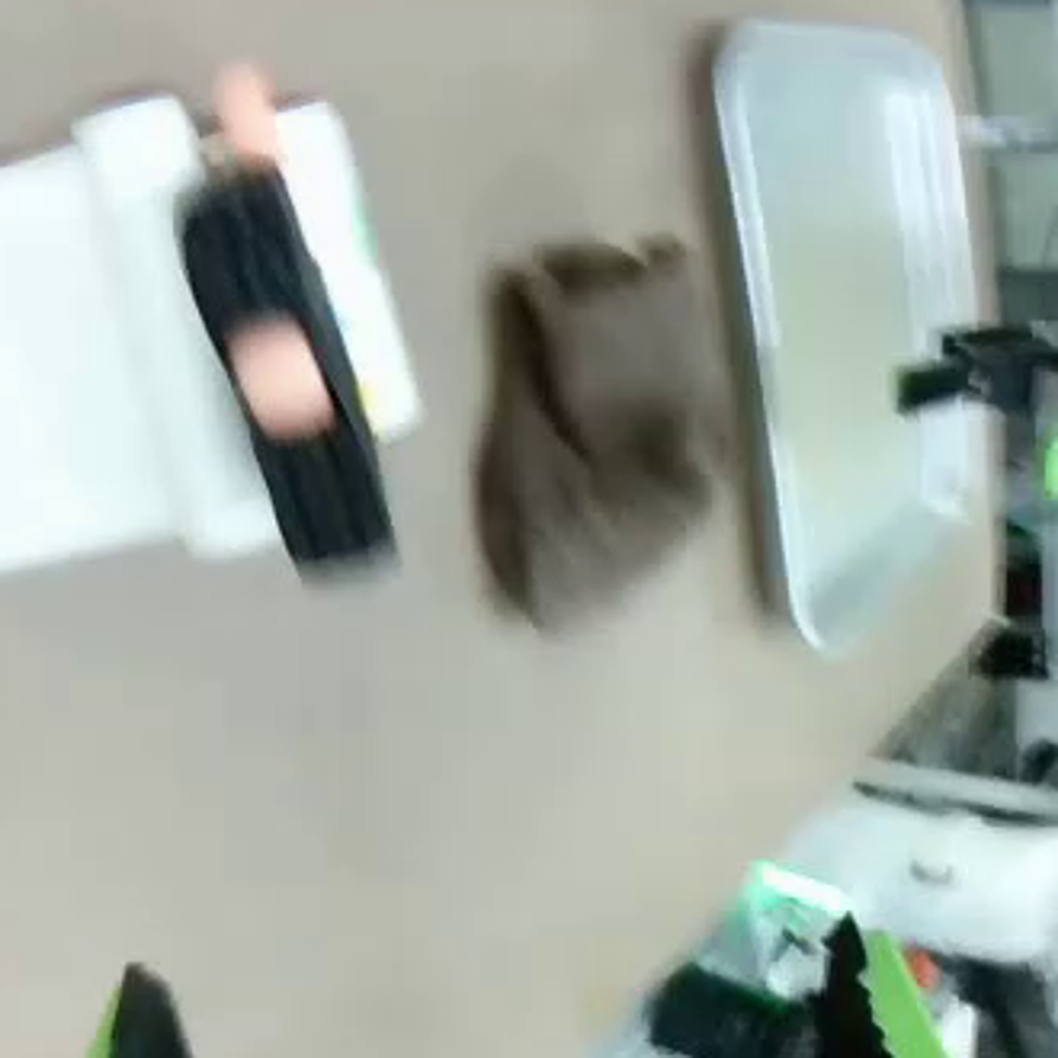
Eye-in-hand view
| the silver metal tray near (835, 117) or the brown cloth near (604, 450) in front | the brown cloth |
| the brown cloth near (604, 450) longest dimension | 0.16 m |
